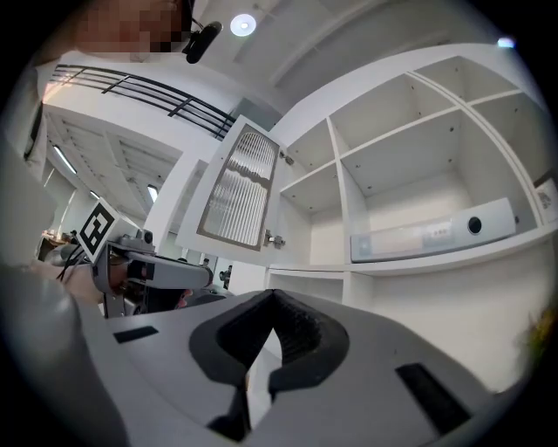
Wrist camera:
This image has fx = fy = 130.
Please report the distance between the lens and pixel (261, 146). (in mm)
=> 558 mm
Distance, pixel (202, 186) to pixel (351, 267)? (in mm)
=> 449 mm
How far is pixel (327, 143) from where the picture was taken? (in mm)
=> 613 mm
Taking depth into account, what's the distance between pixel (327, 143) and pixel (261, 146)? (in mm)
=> 350 mm
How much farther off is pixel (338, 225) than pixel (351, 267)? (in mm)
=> 316 mm
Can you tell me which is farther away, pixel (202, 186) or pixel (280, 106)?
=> pixel (280, 106)
